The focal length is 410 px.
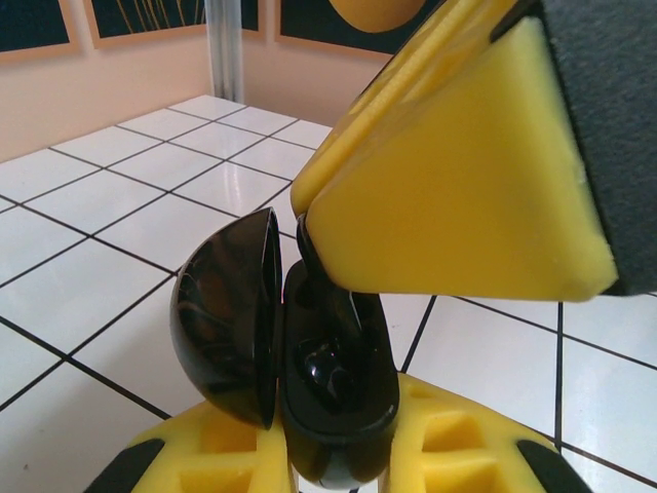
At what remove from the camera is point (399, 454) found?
0.193 ft

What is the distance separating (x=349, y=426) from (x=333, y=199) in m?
0.034

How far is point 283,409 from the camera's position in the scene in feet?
0.207

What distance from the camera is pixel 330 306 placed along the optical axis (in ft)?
0.236

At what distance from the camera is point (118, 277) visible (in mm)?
329

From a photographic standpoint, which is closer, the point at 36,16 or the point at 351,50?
the point at 36,16

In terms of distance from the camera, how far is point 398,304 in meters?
0.332

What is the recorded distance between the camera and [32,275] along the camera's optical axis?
1.059 feet

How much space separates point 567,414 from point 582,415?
10 millimetres

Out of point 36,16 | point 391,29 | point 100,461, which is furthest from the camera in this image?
point 391,29

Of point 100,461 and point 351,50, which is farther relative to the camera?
point 351,50

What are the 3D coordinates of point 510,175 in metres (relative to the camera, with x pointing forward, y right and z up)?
(0.046, 0.021, 0.008)

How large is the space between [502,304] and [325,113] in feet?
1.583

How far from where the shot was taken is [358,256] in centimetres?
6.1

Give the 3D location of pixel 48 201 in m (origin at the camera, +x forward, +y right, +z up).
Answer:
(0.407, -0.281, 0.047)

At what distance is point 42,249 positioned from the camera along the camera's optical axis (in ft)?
1.145

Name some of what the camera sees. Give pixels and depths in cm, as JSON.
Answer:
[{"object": "open black charging case", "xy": [331, 359], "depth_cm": 6.9}]

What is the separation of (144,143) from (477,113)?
0.573 meters
